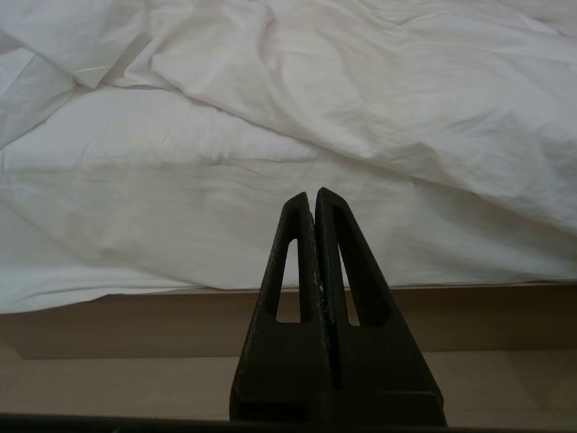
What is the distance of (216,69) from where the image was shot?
513 mm

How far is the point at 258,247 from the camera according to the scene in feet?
1.84

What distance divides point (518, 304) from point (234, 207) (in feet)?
1.84

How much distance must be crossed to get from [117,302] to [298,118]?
49.0 centimetres

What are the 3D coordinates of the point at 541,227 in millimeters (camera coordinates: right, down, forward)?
(342, 14, 536)

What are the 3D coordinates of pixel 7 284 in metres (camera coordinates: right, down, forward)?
(-0.439, 0.107, 0.596)

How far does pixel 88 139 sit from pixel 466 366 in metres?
0.82

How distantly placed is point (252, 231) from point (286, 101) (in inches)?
7.17

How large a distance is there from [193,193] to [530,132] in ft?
1.34

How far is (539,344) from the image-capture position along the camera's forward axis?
0.83 metres

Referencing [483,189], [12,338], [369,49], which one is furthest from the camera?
[12,338]

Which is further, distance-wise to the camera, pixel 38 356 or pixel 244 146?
pixel 38 356

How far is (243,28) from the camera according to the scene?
569 mm

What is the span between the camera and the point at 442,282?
58.8cm

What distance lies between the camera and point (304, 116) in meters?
0.48

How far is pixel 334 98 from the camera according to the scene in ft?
1.57

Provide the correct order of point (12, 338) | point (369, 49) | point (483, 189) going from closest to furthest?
point (483, 189) < point (369, 49) < point (12, 338)

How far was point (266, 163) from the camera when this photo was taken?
19.77 inches

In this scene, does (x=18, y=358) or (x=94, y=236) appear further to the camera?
(x=18, y=358)

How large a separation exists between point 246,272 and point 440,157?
11.96 inches

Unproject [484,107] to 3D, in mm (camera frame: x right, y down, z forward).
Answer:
(221, -123, 449)

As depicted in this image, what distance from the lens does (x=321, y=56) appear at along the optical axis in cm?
51.3

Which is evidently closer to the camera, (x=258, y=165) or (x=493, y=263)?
(x=258, y=165)
